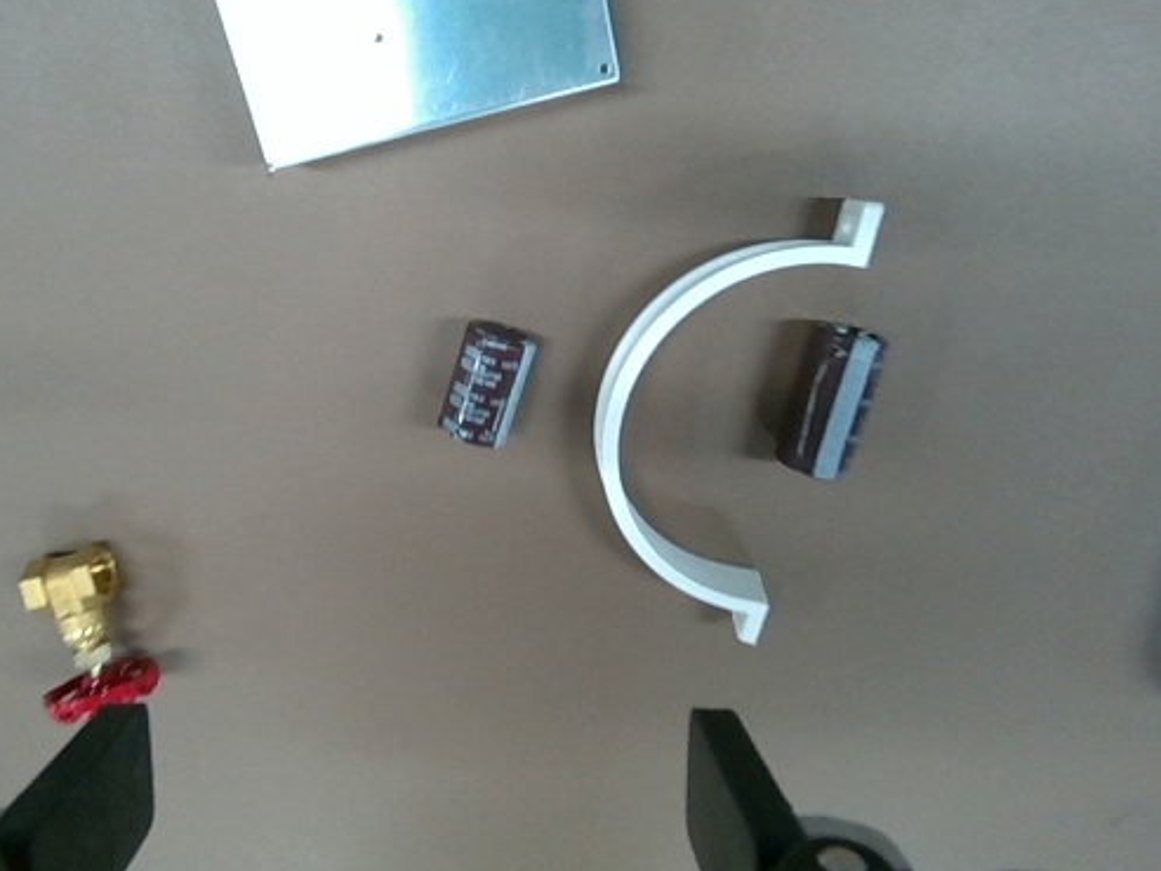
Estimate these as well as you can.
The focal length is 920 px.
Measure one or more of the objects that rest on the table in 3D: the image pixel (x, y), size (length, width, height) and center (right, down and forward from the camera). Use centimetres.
- brass valve: [78, 589]; [5.2, 3.7, 2.6]; [-23.0, 7.9, 39.8] cm
- white curved plastic handle: [738, 589]; [19.2, 9.4, 2.6]; [5.1, -0.9, 39.8] cm

